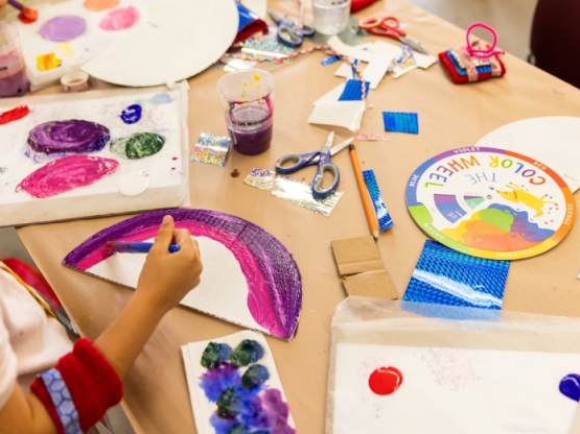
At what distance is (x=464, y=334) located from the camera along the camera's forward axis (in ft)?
2.10

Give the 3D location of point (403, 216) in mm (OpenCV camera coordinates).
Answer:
(169, -1, 788)

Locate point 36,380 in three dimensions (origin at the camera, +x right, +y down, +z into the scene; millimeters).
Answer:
(-270, 174, 564)

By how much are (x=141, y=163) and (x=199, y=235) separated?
195 mm

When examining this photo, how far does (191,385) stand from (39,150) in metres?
0.53

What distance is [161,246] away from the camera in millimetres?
665

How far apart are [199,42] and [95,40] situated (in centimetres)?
23

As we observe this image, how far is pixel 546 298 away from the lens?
2.22 feet

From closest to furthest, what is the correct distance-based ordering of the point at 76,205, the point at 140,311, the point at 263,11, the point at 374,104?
the point at 140,311 → the point at 76,205 → the point at 374,104 → the point at 263,11

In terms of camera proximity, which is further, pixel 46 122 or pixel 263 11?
pixel 263 11

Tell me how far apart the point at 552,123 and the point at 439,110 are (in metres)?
0.19

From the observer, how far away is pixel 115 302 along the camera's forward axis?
27.6 inches

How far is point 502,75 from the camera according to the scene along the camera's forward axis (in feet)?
3.38

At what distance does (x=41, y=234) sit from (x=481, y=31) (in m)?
1.87

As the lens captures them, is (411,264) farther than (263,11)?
No

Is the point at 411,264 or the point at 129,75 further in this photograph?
the point at 129,75

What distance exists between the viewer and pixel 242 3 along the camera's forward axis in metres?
1.26

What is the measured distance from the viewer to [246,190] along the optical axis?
843 mm

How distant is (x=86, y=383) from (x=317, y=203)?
409mm

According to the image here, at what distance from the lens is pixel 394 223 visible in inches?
30.7

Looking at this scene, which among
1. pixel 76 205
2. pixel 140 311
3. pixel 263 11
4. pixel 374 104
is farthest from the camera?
pixel 263 11

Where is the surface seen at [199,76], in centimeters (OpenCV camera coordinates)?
(-18, -29, 108)

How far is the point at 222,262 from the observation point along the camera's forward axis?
0.73 meters
